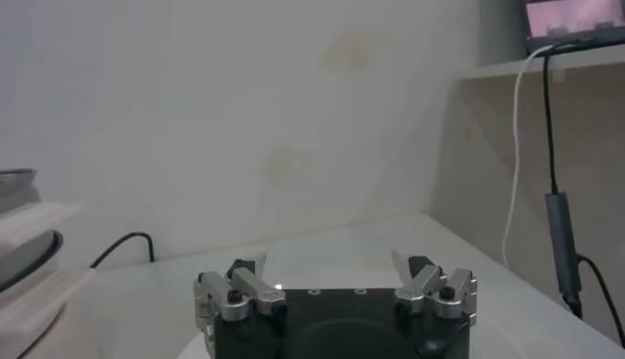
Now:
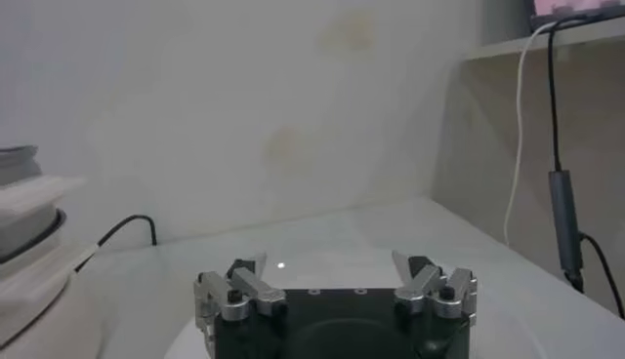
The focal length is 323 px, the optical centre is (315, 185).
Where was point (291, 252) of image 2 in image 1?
[289, 271]
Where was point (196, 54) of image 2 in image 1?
[197, 73]
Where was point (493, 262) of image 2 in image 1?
[491, 285]
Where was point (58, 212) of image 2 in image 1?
[55, 234]
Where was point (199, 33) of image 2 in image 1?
[200, 53]
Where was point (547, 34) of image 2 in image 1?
[542, 58]
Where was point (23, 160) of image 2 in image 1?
[22, 187]
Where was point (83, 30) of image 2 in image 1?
[86, 50]
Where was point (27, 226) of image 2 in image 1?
[25, 253]
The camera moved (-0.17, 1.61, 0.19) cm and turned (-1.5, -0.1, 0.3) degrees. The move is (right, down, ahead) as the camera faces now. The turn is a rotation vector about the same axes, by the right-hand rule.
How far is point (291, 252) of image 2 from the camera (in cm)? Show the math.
Match in image 1: (289, 271)
Lens distortion: small
Corrected for the turn = (289, 271) rotated by (1.5, 0.1, -0.3) degrees = (290, 262)
Disparity in y = 262 - 252 = 10 px
Pixels from centre = 262 - 185 = 77 px
Depth = (focal length × move down - pixels from centre × move ahead) / disparity = (323 × 1.61 - 77 × 0.19) / 10 = (520.03 - 14.63) / 10 = 505.4 / 10 = 50.5 cm
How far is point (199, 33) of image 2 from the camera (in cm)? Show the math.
Match in image 1: (200, 53)
Lens distortion: small
Corrected for the turn = (200, 53) rotated by (1.5, 0.1, -0.3) degrees = (199, 44)
Disparity in y = 44 - 33 = 11 px
Pixels from centre = 44 - 185 = -141 px
Depth = (focal length × move down - pixels from centre × move ahead) / disparity = (323 × 1.61 - (-141) × 0.19) / 11 = (520.03 - (-26.79)) / 11 = 546.82 / 11 = 49.7 cm
